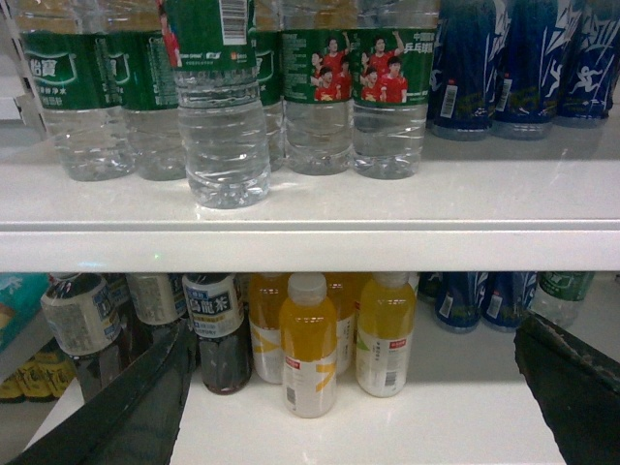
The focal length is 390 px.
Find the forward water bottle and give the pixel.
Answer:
[222, 107]

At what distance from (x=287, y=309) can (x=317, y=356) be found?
6.1 cm

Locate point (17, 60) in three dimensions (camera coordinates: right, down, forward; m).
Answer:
(-0.420, -0.254, 0.539)

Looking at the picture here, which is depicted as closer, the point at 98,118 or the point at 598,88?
the point at 98,118

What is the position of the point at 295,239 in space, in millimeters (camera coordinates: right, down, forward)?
(-15, -1, 267)

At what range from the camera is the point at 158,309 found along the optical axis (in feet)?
1.498

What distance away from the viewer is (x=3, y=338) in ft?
1.555

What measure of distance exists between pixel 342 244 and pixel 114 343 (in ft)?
1.077

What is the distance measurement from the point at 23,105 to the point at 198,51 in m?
0.479

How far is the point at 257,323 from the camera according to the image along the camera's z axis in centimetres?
46.1

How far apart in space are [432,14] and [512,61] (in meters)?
0.197

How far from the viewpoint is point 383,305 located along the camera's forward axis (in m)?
0.433

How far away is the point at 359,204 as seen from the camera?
0.295 meters

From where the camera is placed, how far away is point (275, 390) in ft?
1.647

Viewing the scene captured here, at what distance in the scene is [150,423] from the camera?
3.00 inches

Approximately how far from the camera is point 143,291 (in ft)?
1.454
